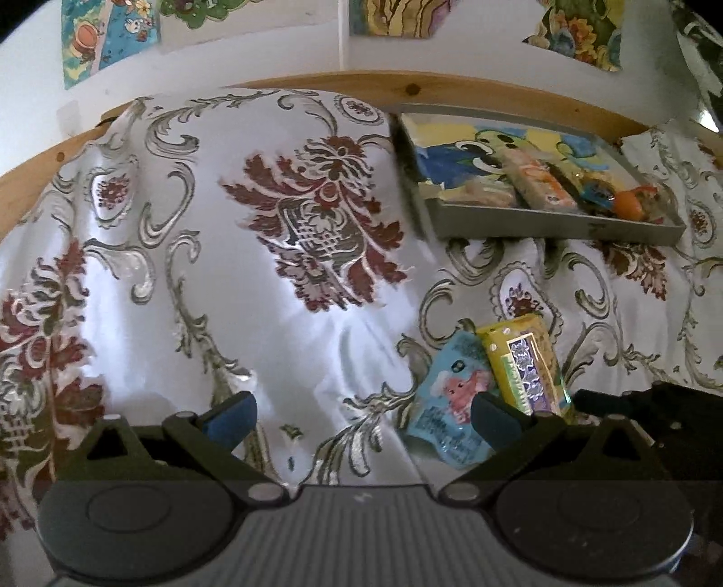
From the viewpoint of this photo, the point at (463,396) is 0.207 meters away.
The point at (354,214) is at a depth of 0.270 meters.
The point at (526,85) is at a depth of 0.432 meters.
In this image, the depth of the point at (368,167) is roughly 0.298 meters.
